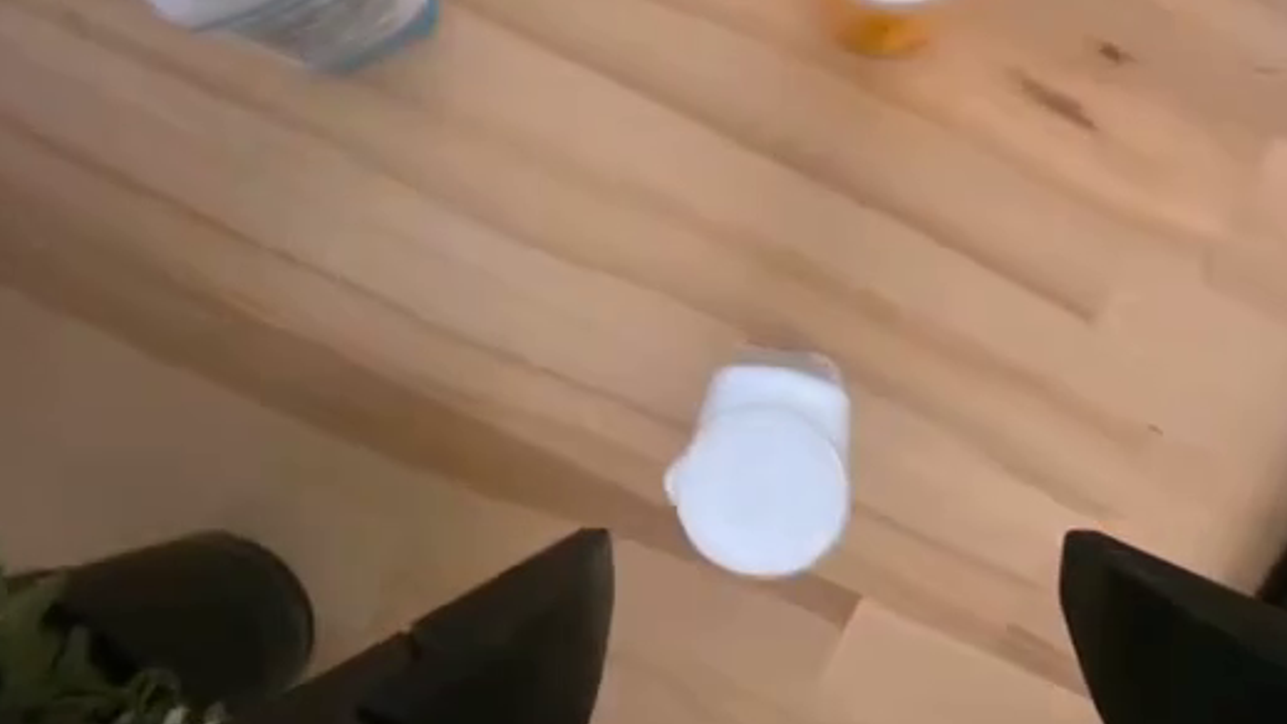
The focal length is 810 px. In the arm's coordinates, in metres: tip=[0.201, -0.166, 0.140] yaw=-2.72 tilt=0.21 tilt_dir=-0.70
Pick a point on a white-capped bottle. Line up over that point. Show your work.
White-capped bottle: pixel (765, 469)
Going straight down, the gripper lands at: (843, 456)
Error right in the image ~ -0.016 m
Error up in the image ~ -0.002 m
Image right, in the arm's axes = (cos(yaw), sin(yaw)) = (cos(-2.72), sin(-2.72)) = (-0.912, -0.409)
Image up, in the arm's axes = (-sin(yaw), cos(yaw)) = (0.409, -0.912)
Move = error right * image right + error up * image up = -0.016 * (-0.912, -0.409) + (-0.002) * (0.409, -0.912) = (0.014, 0.008) m
Goal = tip + move = (0.201, -0.166) + (0.014, 0.008) = (0.215, -0.158) m
Distance to move = sqrt(0.014**2 + 0.008**2) = 0.016 m
Lined up to begin with (within 0.02 m)? 0.016 < 0.02, so yes
